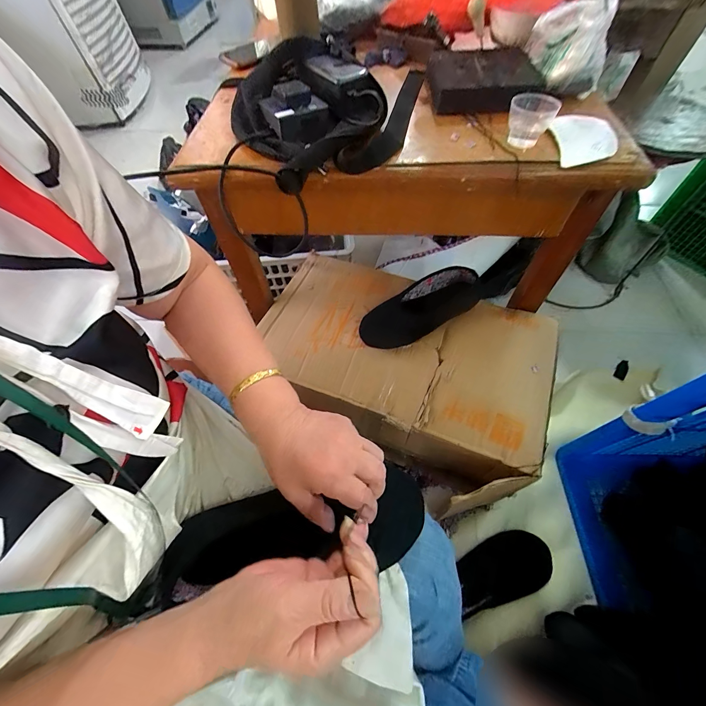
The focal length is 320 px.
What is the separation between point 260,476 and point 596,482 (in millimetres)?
757

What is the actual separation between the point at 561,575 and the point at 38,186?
93.2 cm

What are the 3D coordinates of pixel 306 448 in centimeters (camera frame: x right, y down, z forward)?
(-4.1, 8.3, 28.2)

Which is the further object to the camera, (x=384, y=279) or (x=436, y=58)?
(x=384, y=279)

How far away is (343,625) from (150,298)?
0.294 metres

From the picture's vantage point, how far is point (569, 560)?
68.1 cm

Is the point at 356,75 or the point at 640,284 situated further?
the point at 640,284

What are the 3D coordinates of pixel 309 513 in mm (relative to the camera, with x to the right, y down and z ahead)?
(-41, 151, 304)

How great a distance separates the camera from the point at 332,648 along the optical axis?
0.201 meters

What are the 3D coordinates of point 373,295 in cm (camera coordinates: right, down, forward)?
(4.4, -12.1, 67.7)

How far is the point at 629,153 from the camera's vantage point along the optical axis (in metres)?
0.420

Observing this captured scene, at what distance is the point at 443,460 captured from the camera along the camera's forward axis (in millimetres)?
602

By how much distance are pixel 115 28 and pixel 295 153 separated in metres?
2.179

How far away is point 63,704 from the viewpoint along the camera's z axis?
19.8cm

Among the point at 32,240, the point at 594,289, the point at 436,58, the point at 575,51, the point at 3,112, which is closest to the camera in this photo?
the point at 3,112

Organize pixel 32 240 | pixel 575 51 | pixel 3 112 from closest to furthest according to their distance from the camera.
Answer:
pixel 3 112 < pixel 32 240 < pixel 575 51

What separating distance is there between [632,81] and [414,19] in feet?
2.454

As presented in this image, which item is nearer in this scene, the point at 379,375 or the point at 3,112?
the point at 3,112

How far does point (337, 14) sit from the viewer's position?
611 millimetres

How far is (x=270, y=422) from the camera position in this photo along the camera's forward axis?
297mm

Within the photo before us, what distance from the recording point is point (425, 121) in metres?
0.469

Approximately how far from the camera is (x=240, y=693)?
11.50 inches

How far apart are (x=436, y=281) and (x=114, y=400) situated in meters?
0.561
